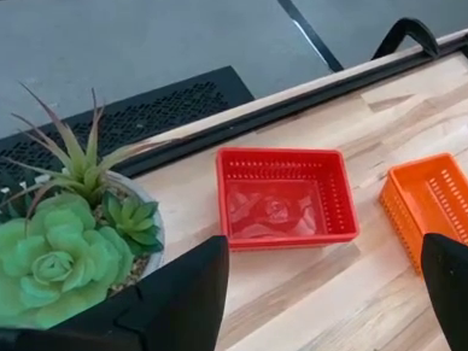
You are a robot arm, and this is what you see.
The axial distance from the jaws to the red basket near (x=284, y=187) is 0.384 metres.
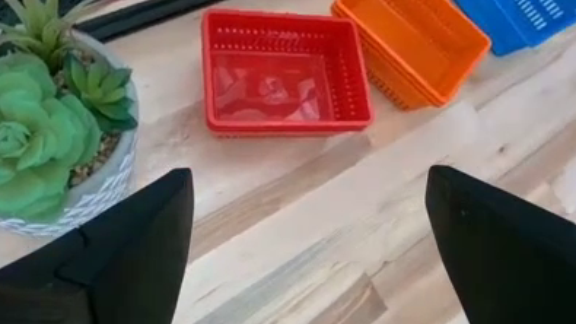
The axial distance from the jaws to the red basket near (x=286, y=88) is 0.373 metres.
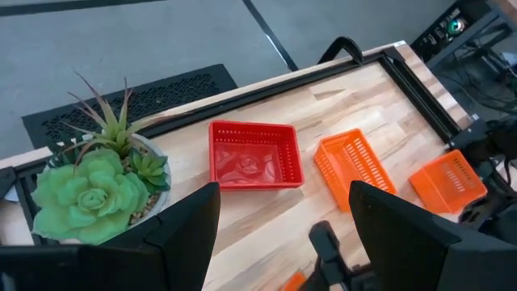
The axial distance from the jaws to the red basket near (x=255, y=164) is 0.355 metres.
